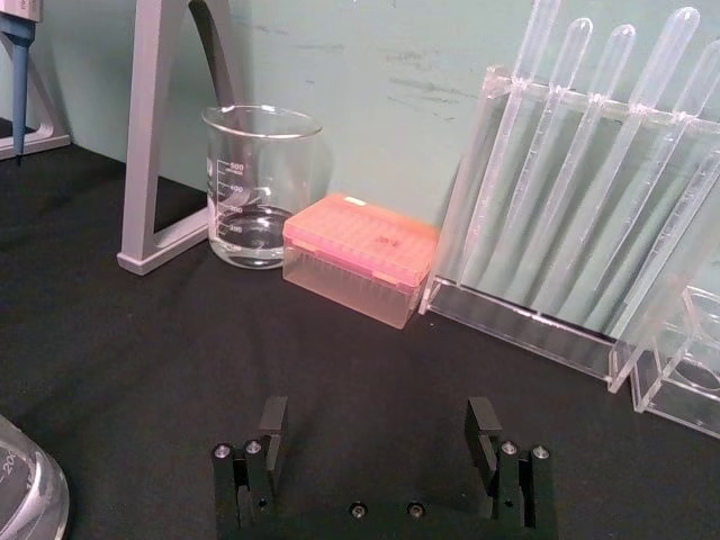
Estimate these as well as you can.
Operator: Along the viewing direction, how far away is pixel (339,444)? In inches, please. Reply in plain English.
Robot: From the viewpoint of this photo, pixel (339,444) is 9.6 inches away.
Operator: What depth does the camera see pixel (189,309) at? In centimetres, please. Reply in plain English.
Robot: Measured from the camera, pixel (189,309) is 32.2 centimetres away.
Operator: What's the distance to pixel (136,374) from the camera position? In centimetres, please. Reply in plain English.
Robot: Pixel (136,374) is at a depth of 26.6 centimetres.
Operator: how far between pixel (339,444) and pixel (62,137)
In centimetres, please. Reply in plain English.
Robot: Between pixel (339,444) and pixel (62,137), the distance is 52.5 centimetres.
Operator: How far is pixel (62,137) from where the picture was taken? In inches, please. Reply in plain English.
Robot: The range from the camera to pixel (62,137) is 21.1 inches.
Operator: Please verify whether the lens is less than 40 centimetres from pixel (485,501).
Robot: yes
